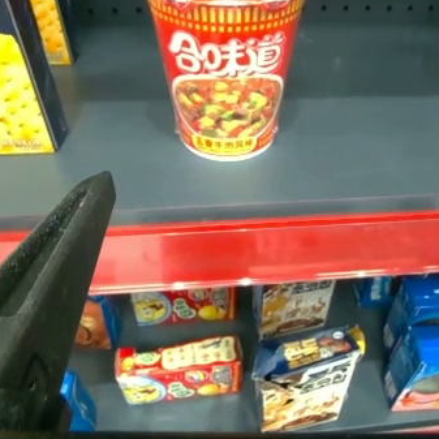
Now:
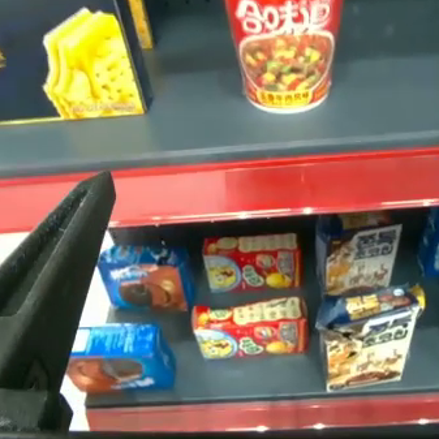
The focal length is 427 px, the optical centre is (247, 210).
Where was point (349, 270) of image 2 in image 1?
[286, 304]
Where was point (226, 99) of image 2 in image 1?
[156, 138]
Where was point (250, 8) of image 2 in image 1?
[186, 43]
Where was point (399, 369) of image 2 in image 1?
[336, 410]
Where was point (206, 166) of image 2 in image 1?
[129, 228]
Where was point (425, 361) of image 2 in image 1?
[361, 398]
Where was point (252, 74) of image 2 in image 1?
[186, 116]
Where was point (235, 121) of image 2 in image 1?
[167, 170]
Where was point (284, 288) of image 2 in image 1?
[218, 320]
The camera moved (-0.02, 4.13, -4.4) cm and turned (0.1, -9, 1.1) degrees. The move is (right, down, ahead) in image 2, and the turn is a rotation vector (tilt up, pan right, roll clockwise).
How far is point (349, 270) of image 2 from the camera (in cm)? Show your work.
In image 1: (286, 304)
Lens distortion: small
Without the rotation = (286, 304) rotated by (-0.1, 9, -1.1) degrees = (357, 306)
Disparity in y = 306 - 270 = 36 px
Pixels from centre = 306 - 210 = 96 px
Depth = (focal length * move down - pixels from centre * move ahead) / disparity = (427 * 4.13 - 96 * (-4.4)) / 36 = (1763.51 - (-422.4)) / 36 = 2185.91 / 36 = 60.7 cm
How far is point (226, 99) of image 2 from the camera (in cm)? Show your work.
In image 1: (156, 138)
Lens distortion: small
Without the rotation = (156, 138) rotated by (-0.1, 9, -1.1) degrees = (223, 141)
Disparity in y = 141 - 99 = 42 px
Pixels from centre = 141 - 210 = -69 px
Depth = (focal length * move down - pixels from centre * move ahead) / disparity = (427 * 4.13 - (-69) * (-4.4)) / 42 = (1763.51 - 303.6) / 42 = 1459.91 / 42 = 34.8 cm
